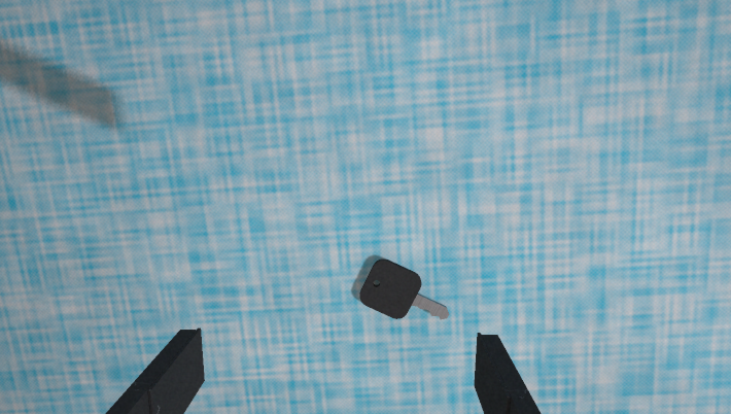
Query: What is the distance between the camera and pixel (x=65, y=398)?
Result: 10.1 inches
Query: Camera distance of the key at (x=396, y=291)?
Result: 9.1 inches
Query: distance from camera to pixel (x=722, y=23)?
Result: 7.9 inches
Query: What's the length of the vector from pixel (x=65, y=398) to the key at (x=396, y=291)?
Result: 8.2 inches
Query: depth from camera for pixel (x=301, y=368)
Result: 9.7 inches
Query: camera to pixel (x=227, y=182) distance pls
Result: 8.9 inches
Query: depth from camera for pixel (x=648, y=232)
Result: 8.8 inches
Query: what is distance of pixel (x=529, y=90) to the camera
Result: 8.3 inches
